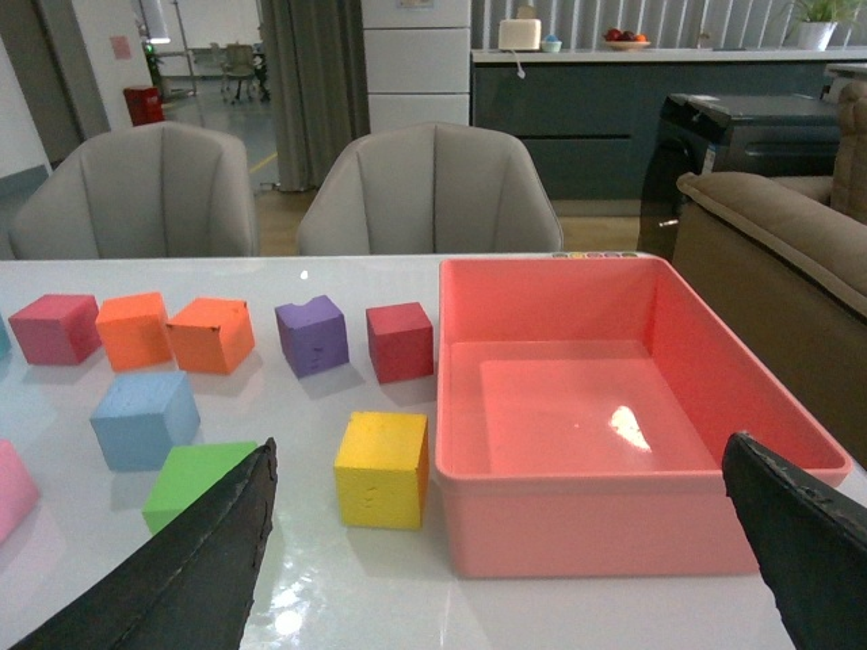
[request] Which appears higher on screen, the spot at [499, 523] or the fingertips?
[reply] the fingertips
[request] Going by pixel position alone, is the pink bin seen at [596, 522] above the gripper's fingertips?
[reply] no
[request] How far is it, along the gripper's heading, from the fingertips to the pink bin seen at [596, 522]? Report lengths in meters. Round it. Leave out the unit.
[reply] 0.15
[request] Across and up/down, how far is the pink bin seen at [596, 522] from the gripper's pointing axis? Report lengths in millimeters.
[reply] right 91 / down 197
